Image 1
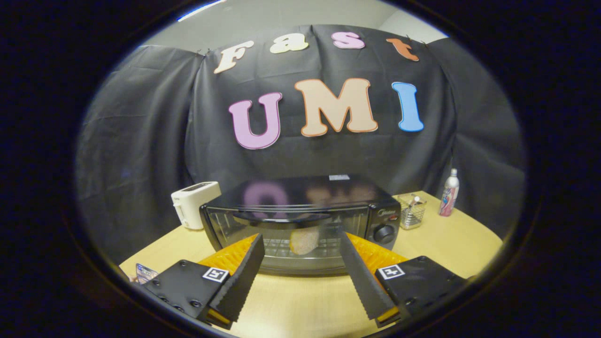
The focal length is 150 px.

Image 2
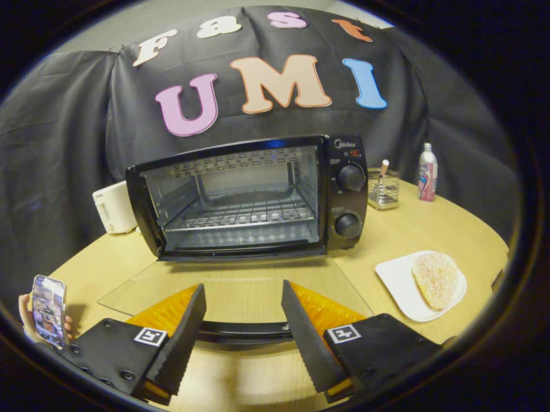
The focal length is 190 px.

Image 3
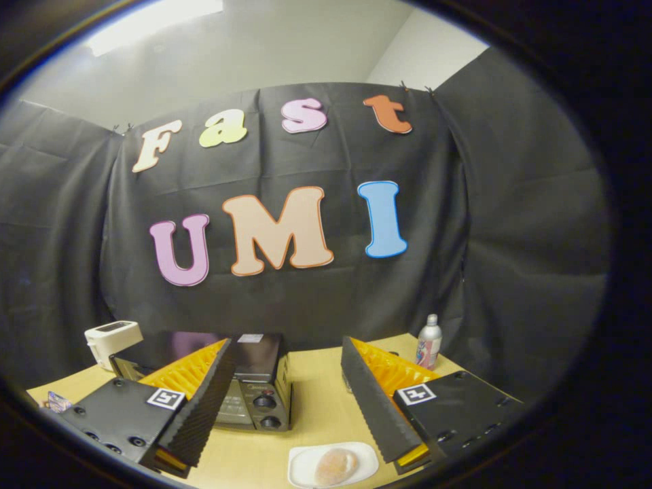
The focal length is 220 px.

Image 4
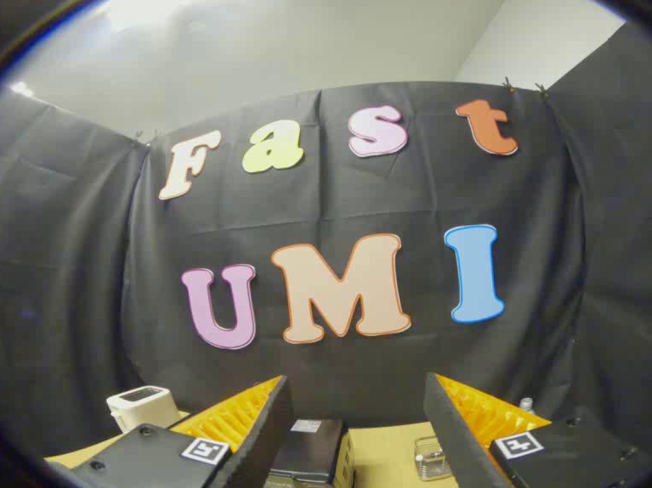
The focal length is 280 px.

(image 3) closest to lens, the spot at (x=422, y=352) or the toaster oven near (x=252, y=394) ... The toaster oven near (x=252, y=394).
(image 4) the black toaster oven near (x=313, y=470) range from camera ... 27.0 cm.
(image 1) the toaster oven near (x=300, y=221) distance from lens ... 18.6 cm.
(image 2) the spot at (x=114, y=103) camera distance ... 55.3 cm.
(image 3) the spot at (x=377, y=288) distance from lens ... 76.0 cm.
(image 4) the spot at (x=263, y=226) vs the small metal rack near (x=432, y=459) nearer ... The small metal rack near (x=432, y=459).
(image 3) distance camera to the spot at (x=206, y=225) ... 72.2 cm.
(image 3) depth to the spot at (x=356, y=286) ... 75.5 cm.
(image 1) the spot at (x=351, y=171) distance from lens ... 68.1 cm.
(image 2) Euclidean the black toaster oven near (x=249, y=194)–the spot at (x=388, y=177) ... 35.6 cm.
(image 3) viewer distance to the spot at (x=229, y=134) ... 77.4 cm.
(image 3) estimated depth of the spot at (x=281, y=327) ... 72.8 cm.
